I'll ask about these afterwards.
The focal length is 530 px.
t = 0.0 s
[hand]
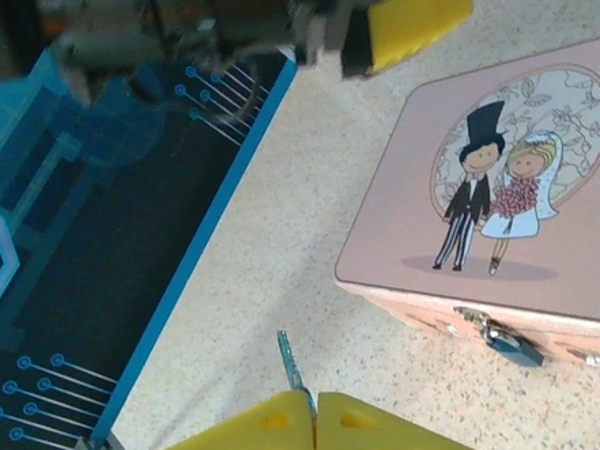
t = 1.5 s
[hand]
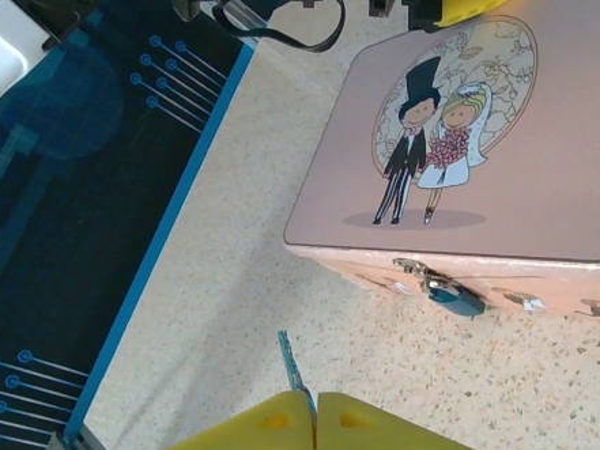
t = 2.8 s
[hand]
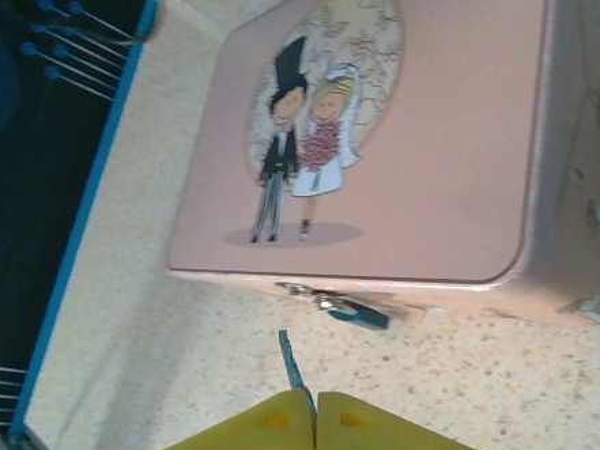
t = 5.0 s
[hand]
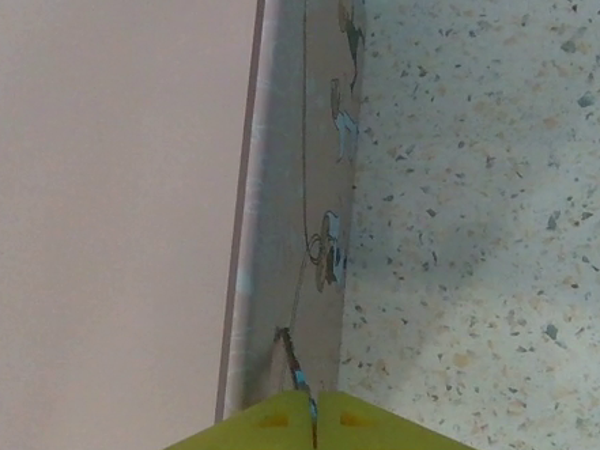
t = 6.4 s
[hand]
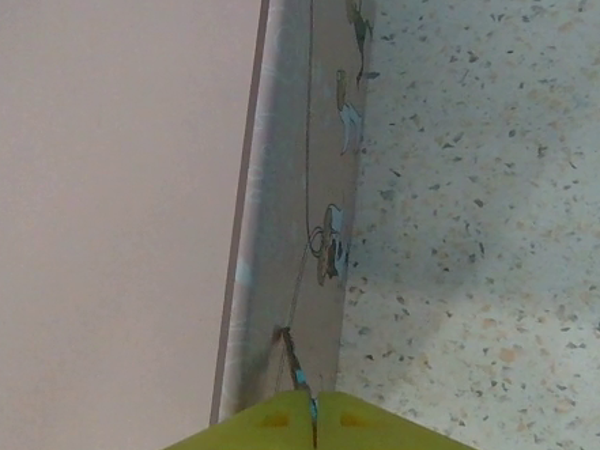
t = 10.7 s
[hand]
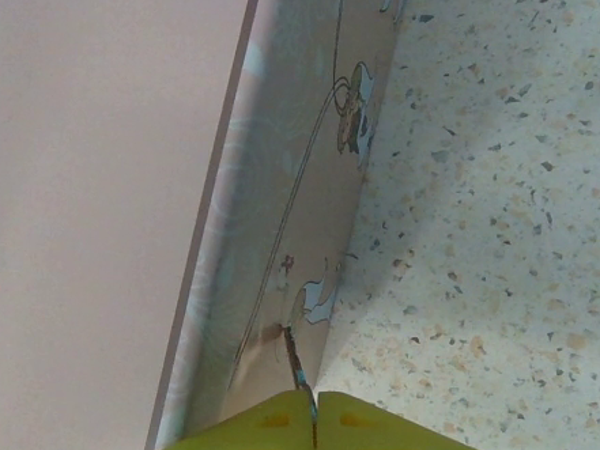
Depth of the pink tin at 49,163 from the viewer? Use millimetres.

About 81 millimetres

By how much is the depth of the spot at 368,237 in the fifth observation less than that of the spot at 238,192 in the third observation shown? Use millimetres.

136 millimetres

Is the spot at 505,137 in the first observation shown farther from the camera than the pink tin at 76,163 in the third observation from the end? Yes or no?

Yes

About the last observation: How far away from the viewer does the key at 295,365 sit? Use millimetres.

About 114 millimetres

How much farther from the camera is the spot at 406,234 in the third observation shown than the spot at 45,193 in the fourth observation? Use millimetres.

102 millimetres

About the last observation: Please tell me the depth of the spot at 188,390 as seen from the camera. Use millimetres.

About 73 millimetres

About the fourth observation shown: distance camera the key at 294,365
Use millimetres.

About 114 millimetres

